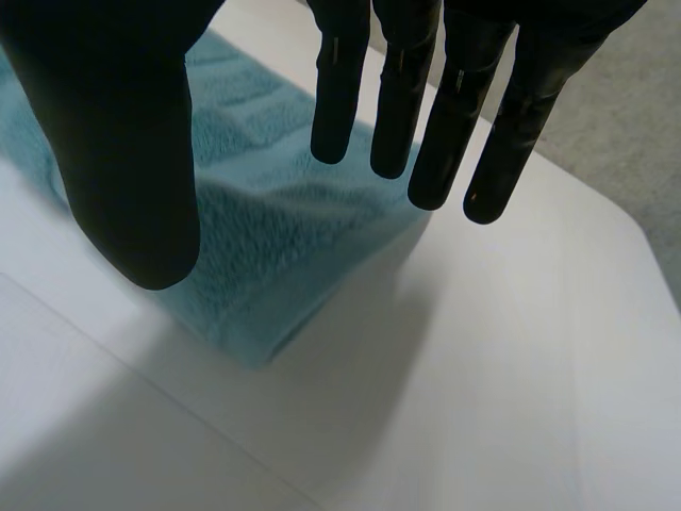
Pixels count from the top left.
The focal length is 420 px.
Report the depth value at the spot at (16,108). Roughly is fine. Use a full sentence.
From the lens, the spot at (16,108) is about 7 in away.
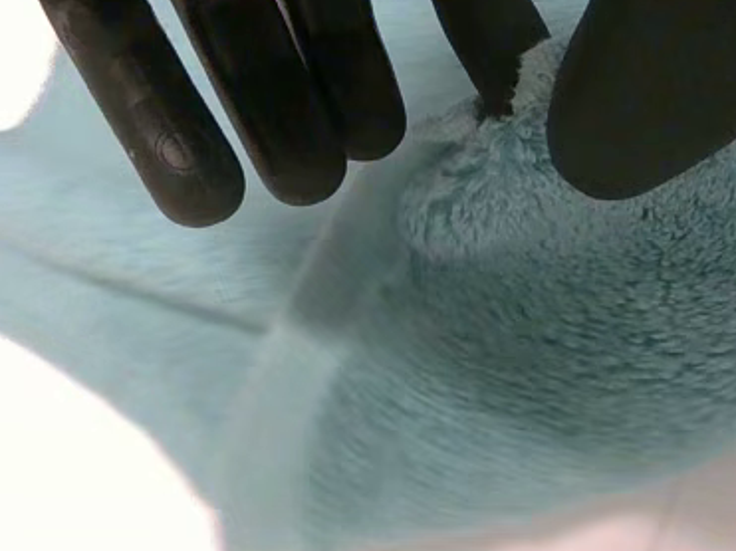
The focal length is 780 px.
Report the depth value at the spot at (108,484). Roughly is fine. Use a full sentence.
From the lens, the spot at (108,484) is about 10 in away.
